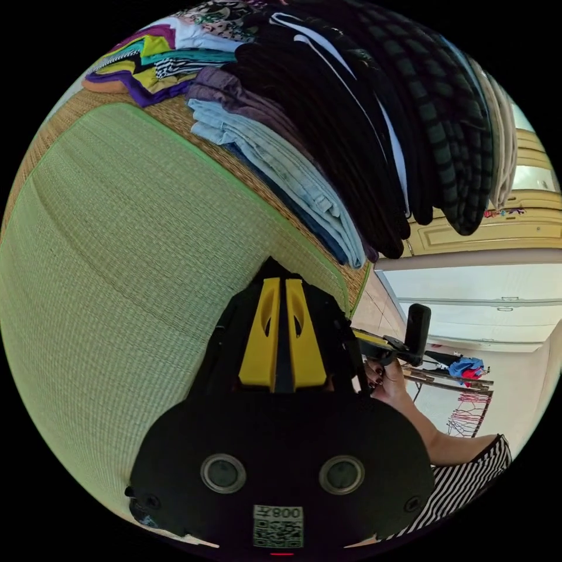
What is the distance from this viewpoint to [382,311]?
6.945 feet

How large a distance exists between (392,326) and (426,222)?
276.1cm

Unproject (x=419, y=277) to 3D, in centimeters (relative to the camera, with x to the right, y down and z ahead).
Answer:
(155.7, -9.4, 152.1)

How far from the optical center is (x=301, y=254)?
31.2 cm

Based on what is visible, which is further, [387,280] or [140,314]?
[387,280]

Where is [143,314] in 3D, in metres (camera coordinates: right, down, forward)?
(-0.190, 0.039, 0.172)

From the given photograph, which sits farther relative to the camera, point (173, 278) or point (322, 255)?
point (322, 255)

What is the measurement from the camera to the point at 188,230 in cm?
20.7

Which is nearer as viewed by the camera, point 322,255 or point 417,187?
point 417,187

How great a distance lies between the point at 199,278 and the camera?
0.218m

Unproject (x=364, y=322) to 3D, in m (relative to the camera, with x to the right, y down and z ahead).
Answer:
(0.962, 0.450, 1.820)

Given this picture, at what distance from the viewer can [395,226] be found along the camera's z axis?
267 mm

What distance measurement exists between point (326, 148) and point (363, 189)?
0.088 meters

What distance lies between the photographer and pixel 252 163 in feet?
0.763

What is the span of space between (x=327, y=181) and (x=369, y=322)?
80.10 inches

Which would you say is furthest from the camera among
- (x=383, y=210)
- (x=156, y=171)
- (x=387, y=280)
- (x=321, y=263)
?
(x=387, y=280)

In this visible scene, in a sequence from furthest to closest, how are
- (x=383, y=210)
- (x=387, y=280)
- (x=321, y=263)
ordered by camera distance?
(x=387, y=280) > (x=321, y=263) > (x=383, y=210)

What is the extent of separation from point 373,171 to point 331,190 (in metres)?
0.077

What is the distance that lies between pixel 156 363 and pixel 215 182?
29.1 cm

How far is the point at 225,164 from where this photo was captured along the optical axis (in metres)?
0.230

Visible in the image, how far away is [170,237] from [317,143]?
0.248 meters

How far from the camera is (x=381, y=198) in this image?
0.226 metres

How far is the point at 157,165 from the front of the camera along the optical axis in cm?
16.8
